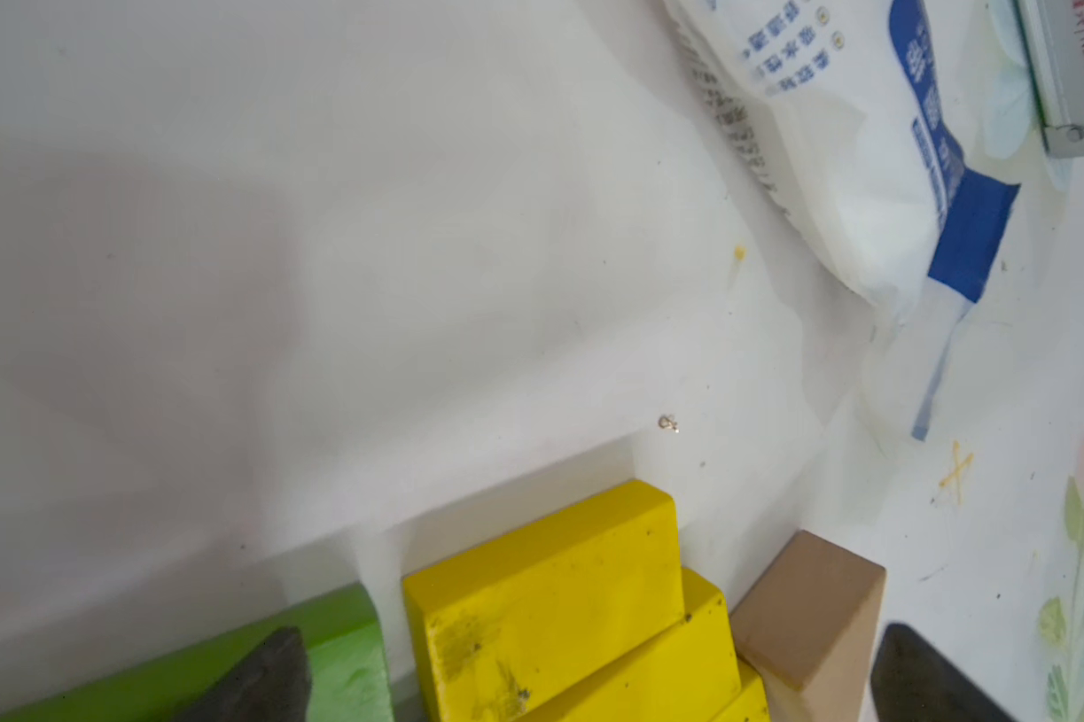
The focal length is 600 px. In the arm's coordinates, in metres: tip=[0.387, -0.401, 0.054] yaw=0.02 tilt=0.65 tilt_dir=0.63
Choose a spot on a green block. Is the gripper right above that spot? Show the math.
Green block: pixel (335, 677)
Spot straight below the gripper: (518, 576)
Gap right in the picture: about -0.034 m
Gap up in the picture: about -0.008 m
Picture right, in the arm's axes = (cos(yaw), sin(yaw)) = (cos(0.02), sin(0.02)) = (1.000, 0.020)
Picture up, in the arm's axes = (-sin(yaw), cos(yaw)) = (-0.020, 1.000)
Move = gap right * picture right + gap up * picture up = -0.034 * (1.000, 0.020) + (-0.008) * (-0.020, 1.000) = (-0.034, -0.009) m
Target = tip + move = (0.387, -0.401) + (-0.034, -0.009) = (0.353, -0.410) m
Length of the move = sqrt((-0.034)^2 + (-0.009)^2) = 0.035 m
Lined up (within 0.02 m)? 0.035 >= 0.02, so no
